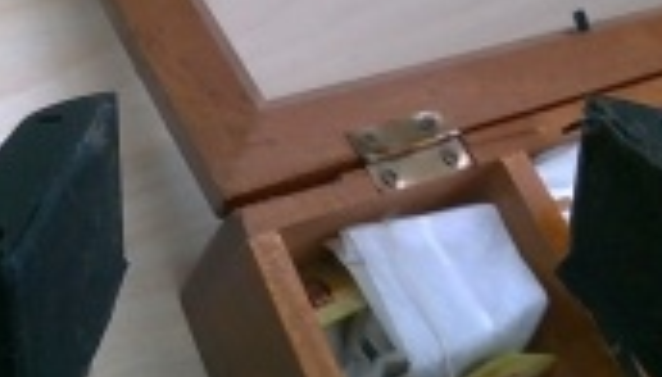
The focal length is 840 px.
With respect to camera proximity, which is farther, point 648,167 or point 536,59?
point 536,59

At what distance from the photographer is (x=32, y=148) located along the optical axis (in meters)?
0.085

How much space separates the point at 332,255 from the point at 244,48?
0.283ft

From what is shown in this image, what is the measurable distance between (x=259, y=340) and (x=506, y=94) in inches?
3.22

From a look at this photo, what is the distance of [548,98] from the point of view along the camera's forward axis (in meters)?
0.199

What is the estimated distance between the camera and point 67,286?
0.081 metres

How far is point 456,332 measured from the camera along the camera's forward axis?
16.3 cm

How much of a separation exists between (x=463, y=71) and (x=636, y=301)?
4.35 inches

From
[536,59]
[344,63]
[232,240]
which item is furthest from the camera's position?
[344,63]

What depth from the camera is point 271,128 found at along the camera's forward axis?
0.170 m

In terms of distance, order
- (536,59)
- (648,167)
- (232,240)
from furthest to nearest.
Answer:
(536,59)
(232,240)
(648,167)

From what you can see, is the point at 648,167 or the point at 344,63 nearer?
the point at 648,167

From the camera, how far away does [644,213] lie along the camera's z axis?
0.091 meters

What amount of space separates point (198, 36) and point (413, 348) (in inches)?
3.16

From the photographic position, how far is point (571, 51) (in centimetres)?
21.3

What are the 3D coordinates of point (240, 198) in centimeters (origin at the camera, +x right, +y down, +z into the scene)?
(-1.8, 0.2, 16.0)

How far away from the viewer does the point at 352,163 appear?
0.172 m

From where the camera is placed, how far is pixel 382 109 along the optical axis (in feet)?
0.598

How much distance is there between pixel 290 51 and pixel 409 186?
84 mm

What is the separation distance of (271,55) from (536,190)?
0.091m

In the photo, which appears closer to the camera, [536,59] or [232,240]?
[232,240]

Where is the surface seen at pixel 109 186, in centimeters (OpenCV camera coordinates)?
(-2.5, 0.0, 9.5)

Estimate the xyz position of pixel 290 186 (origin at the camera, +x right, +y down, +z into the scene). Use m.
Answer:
(-0.008, -0.001, 0.166)
